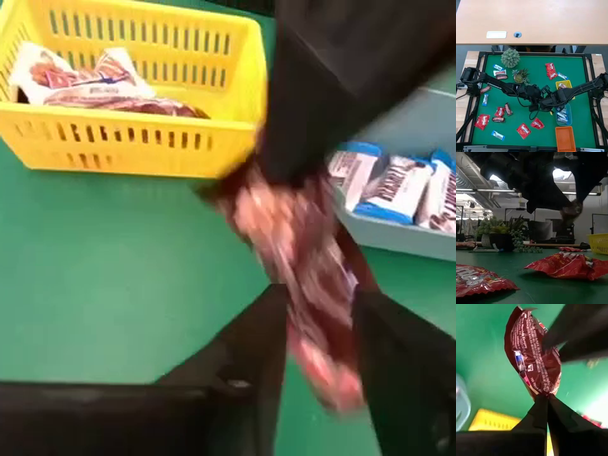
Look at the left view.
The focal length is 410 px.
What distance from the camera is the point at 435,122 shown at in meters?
0.27

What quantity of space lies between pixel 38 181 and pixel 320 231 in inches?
7.57

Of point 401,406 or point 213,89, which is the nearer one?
point 401,406

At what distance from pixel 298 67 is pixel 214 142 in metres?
0.14

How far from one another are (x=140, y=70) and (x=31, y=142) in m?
0.10

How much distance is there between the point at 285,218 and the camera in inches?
4.38

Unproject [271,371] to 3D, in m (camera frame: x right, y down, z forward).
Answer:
(0.008, 0.026, 0.072)

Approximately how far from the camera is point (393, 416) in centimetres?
7.2

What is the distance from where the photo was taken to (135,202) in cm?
24.7

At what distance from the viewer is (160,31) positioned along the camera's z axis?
0.28 metres

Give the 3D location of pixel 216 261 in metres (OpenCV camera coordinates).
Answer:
(-0.006, 0.019, 0.232)

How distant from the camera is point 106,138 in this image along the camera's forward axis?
22.6cm

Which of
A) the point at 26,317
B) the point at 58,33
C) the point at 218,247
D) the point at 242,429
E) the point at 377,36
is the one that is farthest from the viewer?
the point at 58,33

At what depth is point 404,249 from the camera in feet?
0.78

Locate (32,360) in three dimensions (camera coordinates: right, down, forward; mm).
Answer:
(-87, 59, 191)

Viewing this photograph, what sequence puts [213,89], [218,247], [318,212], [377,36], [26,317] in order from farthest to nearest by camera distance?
[213,89]
[218,247]
[26,317]
[318,212]
[377,36]

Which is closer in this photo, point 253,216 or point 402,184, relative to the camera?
point 253,216

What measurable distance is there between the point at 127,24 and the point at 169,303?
0.19m

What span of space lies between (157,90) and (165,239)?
12.5 centimetres

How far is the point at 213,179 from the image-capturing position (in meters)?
0.26

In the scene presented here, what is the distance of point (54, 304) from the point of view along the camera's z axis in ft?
0.68

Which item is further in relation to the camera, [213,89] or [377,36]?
[213,89]

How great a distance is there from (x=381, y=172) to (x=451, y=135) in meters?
0.06
